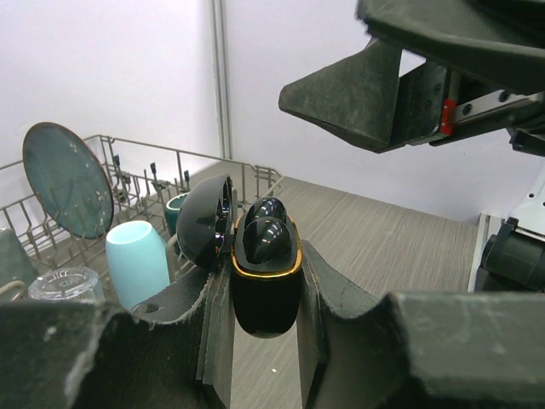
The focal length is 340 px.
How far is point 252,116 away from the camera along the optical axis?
96.6cm

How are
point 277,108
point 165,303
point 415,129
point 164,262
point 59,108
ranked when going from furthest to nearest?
point 277,108, point 59,108, point 164,262, point 415,129, point 165,303

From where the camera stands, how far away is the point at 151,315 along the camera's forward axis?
66 mm

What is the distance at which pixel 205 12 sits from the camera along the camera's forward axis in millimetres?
869

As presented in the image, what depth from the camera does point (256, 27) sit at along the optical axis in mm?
847

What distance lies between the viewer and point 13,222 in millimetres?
603

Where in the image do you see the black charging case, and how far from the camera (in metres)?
(264,298), 0.102 metres

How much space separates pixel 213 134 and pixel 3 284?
0.692 metres

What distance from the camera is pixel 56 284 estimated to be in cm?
35.8

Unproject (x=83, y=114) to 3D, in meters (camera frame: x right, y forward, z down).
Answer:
(-0.390, 0.678, -0.188)

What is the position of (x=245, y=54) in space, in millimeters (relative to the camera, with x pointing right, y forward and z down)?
(-75, 896, -407)

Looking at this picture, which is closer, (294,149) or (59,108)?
(59,108)

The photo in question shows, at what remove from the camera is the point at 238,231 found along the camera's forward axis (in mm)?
117

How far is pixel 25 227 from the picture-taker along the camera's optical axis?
24.38 inches

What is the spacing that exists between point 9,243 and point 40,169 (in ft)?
0.591

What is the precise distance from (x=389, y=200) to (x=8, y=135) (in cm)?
80.1

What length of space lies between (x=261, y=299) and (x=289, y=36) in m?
0.833

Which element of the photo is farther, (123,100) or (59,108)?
(123,100)
